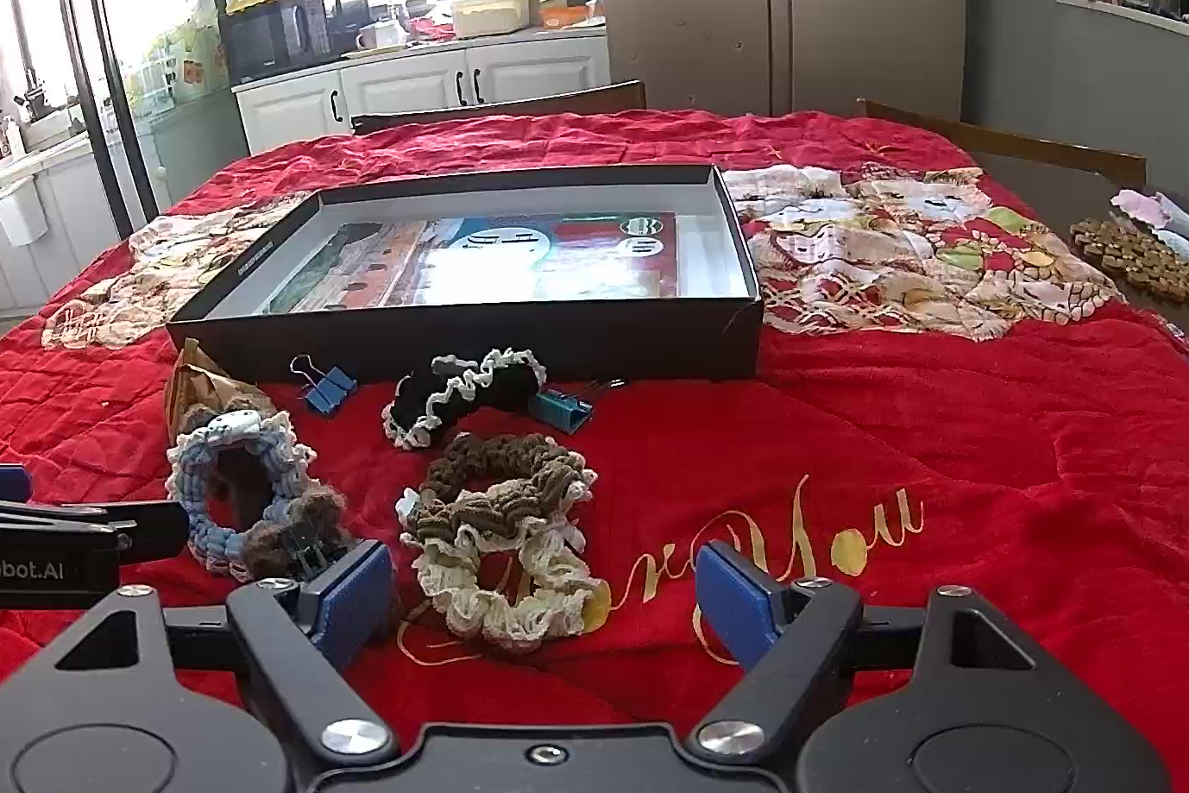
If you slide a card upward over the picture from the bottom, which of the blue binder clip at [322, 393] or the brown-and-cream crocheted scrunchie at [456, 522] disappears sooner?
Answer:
The brown-and-cream crocheted scrunchie.
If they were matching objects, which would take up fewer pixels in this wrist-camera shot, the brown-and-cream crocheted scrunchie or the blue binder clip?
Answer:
The blue binder clip.
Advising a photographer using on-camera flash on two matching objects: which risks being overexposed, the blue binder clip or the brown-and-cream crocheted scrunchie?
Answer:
The brown-and-cream crocheted scrunchie.
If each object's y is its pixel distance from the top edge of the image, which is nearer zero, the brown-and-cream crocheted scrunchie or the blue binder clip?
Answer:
The blue binder clip.
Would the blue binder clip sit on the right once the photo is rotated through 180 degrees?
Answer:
Yes.
